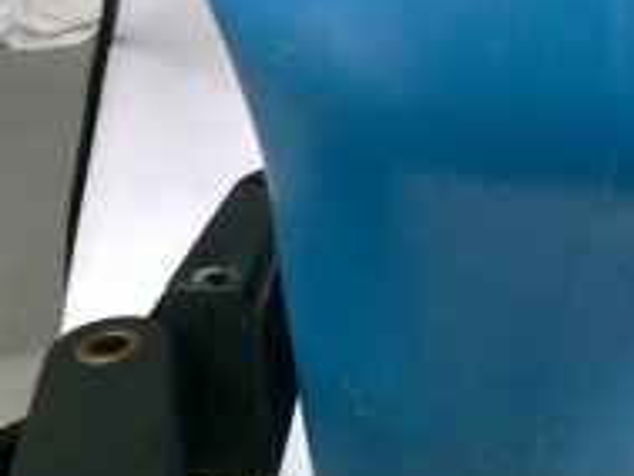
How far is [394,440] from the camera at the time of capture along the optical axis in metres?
0.073

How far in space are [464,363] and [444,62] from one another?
0.093 ft

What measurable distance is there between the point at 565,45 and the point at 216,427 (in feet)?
0.184

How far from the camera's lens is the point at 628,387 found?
0.199 ft

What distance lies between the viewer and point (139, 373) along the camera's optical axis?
68 millimetres

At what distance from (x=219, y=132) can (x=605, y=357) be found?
1.240 ft

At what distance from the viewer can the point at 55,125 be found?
1.609 meters

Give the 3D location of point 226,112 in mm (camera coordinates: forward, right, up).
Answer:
(433, -52, 74)

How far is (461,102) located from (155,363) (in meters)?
0.040

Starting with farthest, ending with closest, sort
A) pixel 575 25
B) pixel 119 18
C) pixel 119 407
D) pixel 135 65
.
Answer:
pixel 119 18 → pixel 135 65 → pixel 119 407 → pixel 575 25

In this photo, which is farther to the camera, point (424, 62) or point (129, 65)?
point (129, 65)

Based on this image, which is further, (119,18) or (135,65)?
(119,18)

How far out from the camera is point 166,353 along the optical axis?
0.233 feet

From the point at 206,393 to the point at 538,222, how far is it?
0.044 meters

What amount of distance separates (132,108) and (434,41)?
1.399ft

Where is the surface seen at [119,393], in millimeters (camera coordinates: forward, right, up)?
(66, -16, -13)

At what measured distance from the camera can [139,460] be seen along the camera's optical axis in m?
0.058

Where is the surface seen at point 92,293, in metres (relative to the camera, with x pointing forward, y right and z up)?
(0.342, -0.098, -0.024)

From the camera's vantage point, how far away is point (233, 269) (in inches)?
3.13

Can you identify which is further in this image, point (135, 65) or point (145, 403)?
point (135, 65)

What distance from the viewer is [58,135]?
5.187 ft

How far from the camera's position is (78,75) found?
5.740ft

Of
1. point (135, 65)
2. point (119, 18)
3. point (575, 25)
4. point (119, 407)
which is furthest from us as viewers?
point (119, 18)
